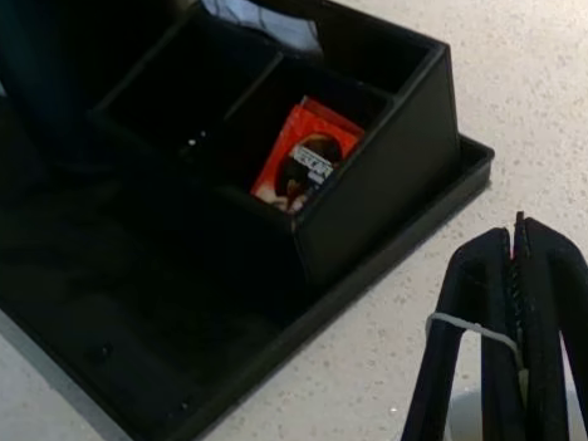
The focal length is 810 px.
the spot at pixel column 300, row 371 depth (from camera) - 0.395 m
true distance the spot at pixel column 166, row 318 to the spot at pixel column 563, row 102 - 0.268 m
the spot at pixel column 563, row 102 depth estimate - 0.489 m
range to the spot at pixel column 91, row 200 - 0.518 m
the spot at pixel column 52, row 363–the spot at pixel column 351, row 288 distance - 0.158 m
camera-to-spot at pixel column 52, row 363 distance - 0.438 m
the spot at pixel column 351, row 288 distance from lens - 0.409 m
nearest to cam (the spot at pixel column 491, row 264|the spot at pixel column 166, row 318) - the spot at pixel column 491, row 264
